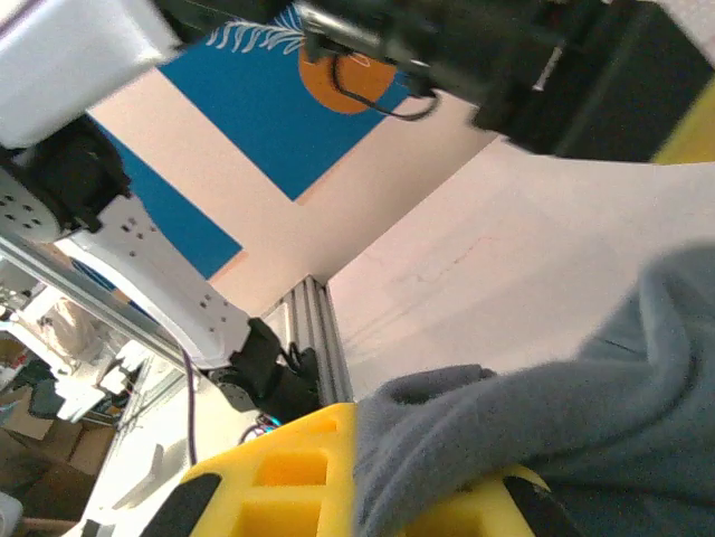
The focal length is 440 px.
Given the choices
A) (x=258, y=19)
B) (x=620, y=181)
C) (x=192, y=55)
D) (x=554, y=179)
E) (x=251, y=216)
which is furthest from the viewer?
(x=251, y=216)

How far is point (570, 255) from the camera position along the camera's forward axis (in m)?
0.438

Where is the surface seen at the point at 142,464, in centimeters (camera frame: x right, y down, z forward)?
(-35.9, 33.0, 73.3)

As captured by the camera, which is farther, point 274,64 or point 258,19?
point 274,64

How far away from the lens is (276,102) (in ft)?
2.235

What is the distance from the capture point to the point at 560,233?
46.8cm

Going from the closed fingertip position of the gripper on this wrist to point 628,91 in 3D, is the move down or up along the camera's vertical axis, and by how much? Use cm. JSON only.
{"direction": "up", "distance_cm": 9.9}

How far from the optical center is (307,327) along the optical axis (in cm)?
70.6

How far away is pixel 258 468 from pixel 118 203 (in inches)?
14.83

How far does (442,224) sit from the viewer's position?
2.096ft

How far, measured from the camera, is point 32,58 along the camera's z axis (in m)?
0.253

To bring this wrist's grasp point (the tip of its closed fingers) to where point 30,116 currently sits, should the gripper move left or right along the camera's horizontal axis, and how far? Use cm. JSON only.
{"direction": "left", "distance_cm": 21.4}

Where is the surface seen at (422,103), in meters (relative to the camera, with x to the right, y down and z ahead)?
(0.111, -0.271, 0.720)

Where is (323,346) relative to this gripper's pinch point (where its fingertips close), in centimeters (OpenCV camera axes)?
(-4.8, 7.9, 54.6)

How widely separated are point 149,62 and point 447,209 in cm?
48.9

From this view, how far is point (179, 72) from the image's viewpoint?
63.9 centimetres

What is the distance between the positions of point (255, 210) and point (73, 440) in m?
2.752

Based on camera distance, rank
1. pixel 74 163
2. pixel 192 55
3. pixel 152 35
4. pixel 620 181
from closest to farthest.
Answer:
pixel 152 35 → pixel 74 163 → pixel 620 181 → pixel 192 55

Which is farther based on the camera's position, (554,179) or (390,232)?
(390,232)

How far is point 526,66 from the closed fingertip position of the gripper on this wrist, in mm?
148

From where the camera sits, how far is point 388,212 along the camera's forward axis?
797mm

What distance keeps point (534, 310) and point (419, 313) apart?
0.151 meters

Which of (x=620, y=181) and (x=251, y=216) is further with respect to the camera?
(x=251, y=216)

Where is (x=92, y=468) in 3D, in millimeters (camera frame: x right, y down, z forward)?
(-1623, 1230, 2680)

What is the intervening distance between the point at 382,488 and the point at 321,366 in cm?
56.0

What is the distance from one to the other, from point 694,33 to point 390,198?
1.500 feet

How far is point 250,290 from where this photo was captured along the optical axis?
2.725ft
